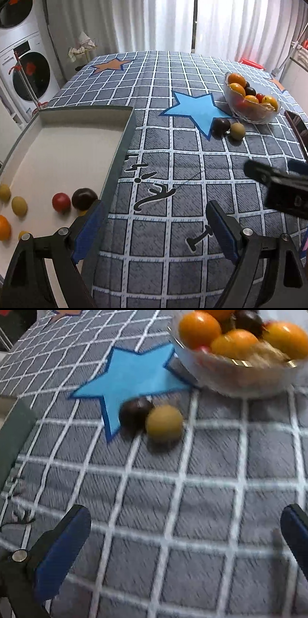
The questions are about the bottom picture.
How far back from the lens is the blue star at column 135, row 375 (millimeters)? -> 207 mm
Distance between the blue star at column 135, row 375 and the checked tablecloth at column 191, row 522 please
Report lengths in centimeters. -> 14.7 cm
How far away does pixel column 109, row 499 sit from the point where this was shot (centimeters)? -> 15.7 cm
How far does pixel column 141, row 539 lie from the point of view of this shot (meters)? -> 0.139 m
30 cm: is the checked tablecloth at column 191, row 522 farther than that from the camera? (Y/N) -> N
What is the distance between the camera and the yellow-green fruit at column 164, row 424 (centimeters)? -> 14.8 cm
